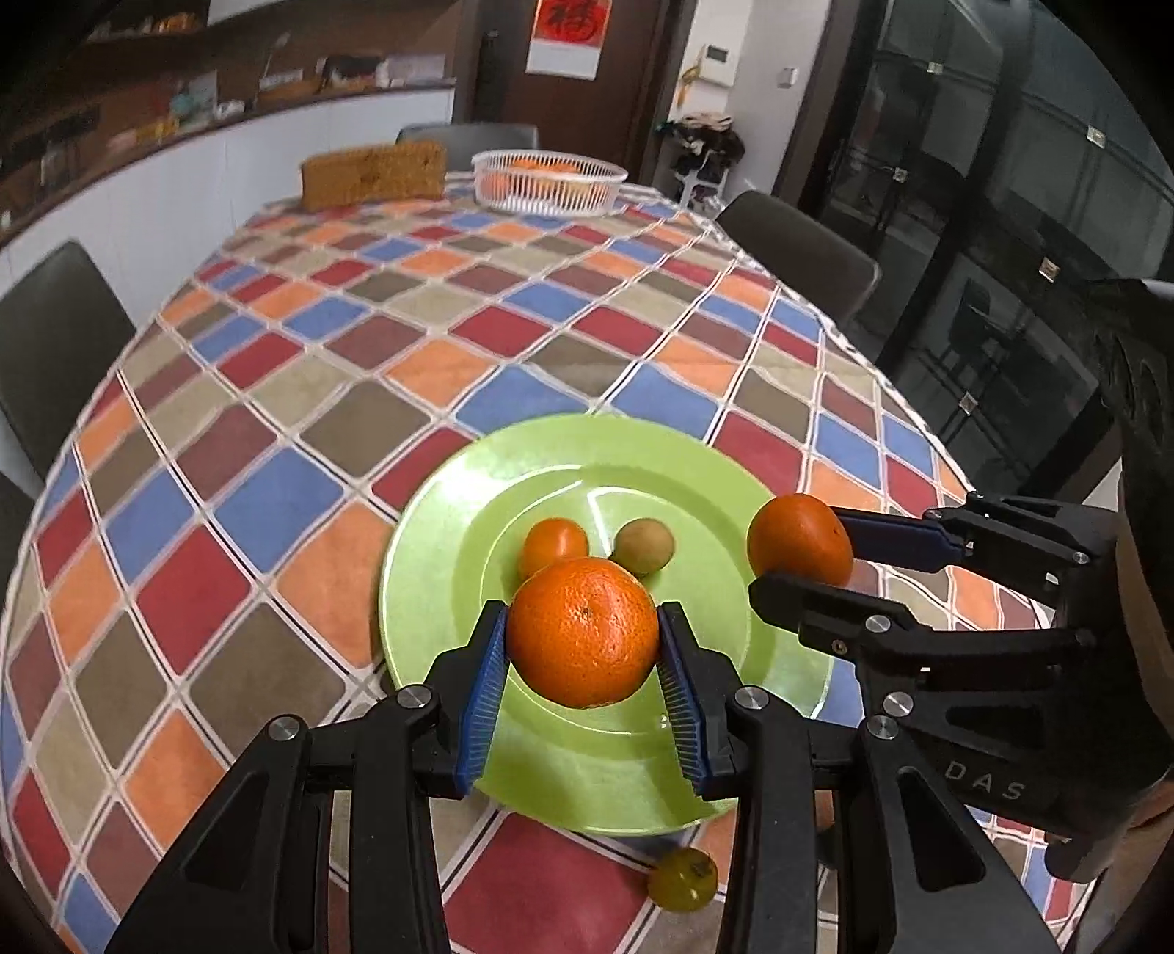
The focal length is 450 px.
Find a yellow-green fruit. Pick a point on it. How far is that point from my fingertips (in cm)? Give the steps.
Where the fingertips would meet: at (581, 616), depth ≈ 13.1 cm
Yellow-green fruit: at (646, 544), depth ≈ 20.7 cm
Ahead = object depth - fingertip depth = 20.7 - 13.1 = 7.6 cm
Right of the fingertips ≈ 3.0 cm
Down from the fingertips ≈ -1.4 cm
Distance = √(ahead² + right² + down²) = √(7.6² + 3.0² + (-1.4)²) = 8.3 cm
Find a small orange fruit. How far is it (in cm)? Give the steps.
Location: (556, 538)
Opposite edges: (519, 555), (583, 530)
Apparent size = √((583 - 519)² + (555 - 530)²) = 69 px
Real size ≈ 3.1 cm
Distance from the camera = focal length · real size / apparent size = 450 · 3.1 / 69 = 20.2 cm
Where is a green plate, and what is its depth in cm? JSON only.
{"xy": [596, 770], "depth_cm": 15.0}
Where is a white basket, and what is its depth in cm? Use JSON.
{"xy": [585, 194], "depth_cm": 58.8}
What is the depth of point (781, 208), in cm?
59.8
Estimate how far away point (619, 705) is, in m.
0.177
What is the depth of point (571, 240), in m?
0.526
